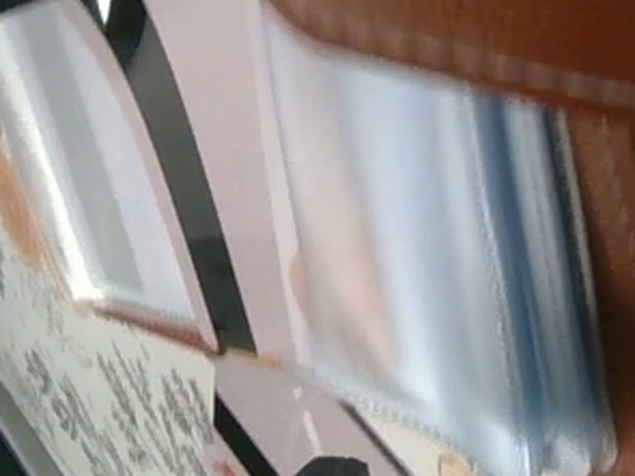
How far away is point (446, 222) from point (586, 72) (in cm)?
3.4

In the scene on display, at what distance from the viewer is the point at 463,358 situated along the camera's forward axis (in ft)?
0.343

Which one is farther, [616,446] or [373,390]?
[373,390]

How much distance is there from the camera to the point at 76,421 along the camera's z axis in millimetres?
332

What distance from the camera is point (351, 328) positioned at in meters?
0.125

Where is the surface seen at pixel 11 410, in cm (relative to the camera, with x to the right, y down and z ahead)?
(-12.4, 7.1, 43.0)

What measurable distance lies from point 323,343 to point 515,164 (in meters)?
0.053

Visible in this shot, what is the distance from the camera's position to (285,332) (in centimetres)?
14.4

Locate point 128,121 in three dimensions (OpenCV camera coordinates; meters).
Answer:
(-0.030, -0.019, 0.158)

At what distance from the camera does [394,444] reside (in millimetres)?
146

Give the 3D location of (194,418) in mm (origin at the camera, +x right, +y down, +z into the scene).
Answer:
(-27, 41, 228)

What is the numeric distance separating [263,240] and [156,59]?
0.032 metres

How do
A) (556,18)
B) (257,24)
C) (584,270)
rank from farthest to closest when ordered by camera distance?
(257,24), (584,270), (556,18)

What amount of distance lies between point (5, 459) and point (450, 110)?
388 millimetres

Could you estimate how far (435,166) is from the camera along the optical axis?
9.7 centimetres

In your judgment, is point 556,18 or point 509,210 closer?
point 556,18

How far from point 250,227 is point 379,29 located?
7.4 centimetres

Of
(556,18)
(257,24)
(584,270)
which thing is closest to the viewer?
(556,18)

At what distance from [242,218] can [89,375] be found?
0.563 feet

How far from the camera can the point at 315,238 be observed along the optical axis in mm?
125

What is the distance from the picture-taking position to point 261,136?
12.8 centimetres

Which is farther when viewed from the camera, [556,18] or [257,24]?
[257,24]

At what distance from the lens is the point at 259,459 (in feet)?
0.644
